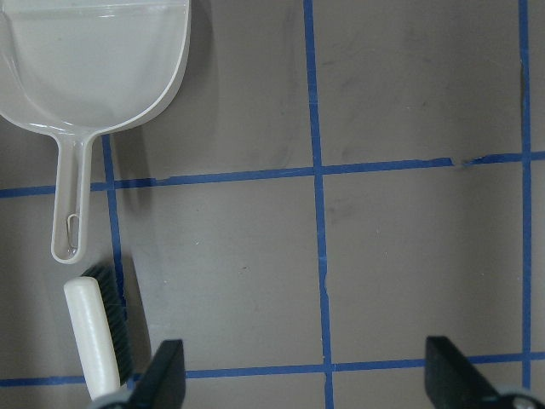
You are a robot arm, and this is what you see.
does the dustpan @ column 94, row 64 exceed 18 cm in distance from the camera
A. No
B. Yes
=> B
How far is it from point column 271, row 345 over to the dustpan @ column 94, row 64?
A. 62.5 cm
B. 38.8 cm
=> B
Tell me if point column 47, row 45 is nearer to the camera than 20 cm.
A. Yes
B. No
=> B
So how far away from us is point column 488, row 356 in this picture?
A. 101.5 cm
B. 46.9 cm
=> B
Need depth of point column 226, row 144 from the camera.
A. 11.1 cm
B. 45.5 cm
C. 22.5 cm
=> B
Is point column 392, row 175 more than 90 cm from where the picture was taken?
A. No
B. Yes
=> A
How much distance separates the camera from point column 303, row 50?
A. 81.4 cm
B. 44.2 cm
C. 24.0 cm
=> B
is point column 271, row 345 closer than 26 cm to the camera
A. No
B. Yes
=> A
